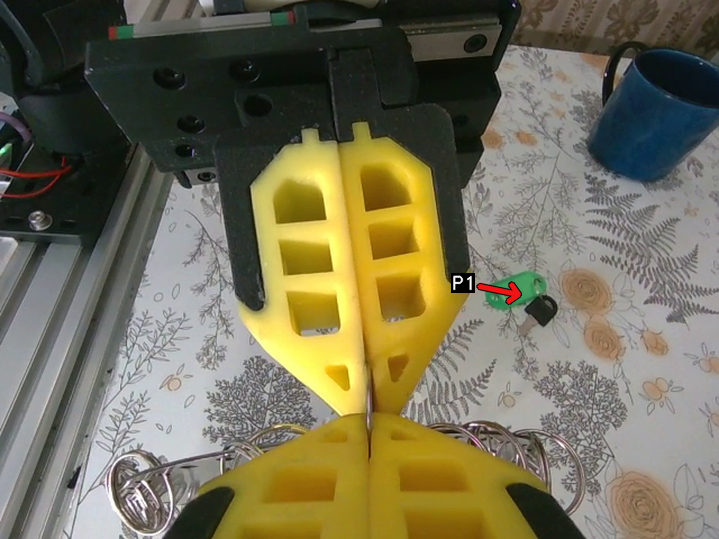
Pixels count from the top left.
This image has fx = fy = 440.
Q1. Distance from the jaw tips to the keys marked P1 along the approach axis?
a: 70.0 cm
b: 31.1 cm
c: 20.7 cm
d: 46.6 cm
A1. c

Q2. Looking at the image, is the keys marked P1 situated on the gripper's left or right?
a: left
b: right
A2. b

